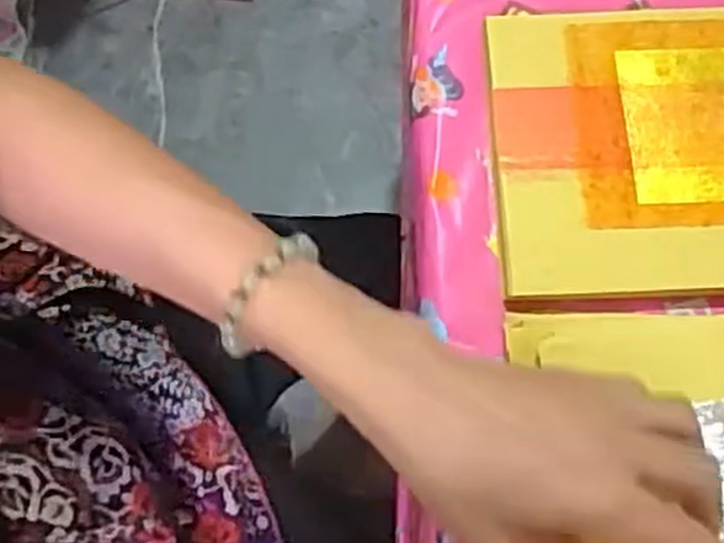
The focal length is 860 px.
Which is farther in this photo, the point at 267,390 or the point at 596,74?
the point at 267,390

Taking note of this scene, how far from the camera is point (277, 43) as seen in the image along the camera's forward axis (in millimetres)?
1334

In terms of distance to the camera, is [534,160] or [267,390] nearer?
[534,160]

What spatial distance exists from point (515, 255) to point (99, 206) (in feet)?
0.662

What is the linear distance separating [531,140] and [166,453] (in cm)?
31.4

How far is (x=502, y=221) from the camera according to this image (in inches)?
17.34

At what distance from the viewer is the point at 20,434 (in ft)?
1.591

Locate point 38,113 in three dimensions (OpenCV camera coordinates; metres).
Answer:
(-0.130, -0.064, 0.341)

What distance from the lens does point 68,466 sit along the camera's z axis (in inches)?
20.01

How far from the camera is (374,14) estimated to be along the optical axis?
4.314ft

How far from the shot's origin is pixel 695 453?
1.129 feet

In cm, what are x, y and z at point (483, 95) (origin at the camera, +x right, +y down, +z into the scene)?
(6.7, -9.8, 46.6)

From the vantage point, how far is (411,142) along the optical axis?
1.565 feet

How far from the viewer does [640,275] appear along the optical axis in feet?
1.407

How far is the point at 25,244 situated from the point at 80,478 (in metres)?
0.170

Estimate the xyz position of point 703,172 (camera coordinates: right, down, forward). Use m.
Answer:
(0.179, -0.053, 0.444)

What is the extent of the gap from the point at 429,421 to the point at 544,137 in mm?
192

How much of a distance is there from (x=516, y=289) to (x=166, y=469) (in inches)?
11.01

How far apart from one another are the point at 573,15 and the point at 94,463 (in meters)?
0.375

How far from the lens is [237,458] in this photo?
1.957 ft
